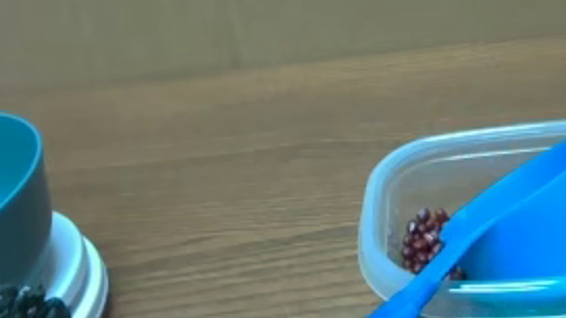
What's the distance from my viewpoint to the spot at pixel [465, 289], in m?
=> approx. 0.251 m
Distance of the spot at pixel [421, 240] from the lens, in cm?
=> approx. 34.0 cm
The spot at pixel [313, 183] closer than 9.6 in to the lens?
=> no
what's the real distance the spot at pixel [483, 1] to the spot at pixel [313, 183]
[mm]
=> approx. 252 mm
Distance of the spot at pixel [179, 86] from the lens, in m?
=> approx. 0.648 m
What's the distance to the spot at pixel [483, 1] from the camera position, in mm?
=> approx. 580 mm
